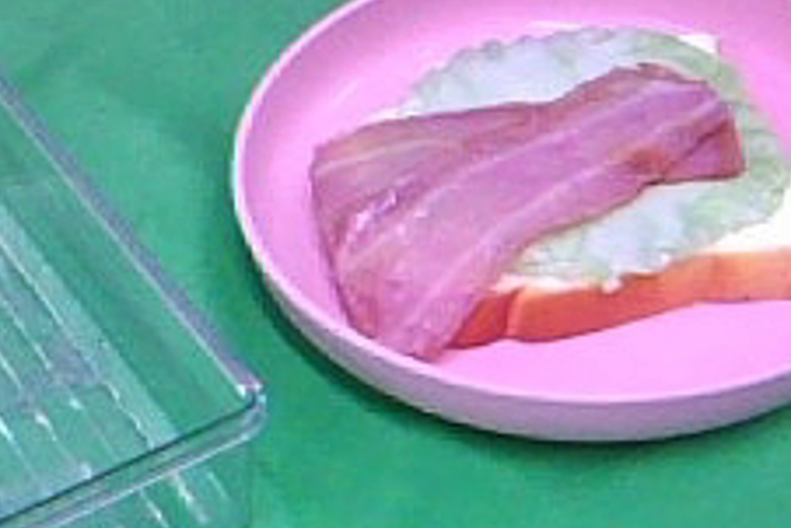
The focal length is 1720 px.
Q1. need width of the open-faced sandwich at (579, 180)
[cm]
A1. 14

Q2. If I'm looking through this camera, how far away is the open-faced sandwich at (579, 180) in cm?
A2. 50

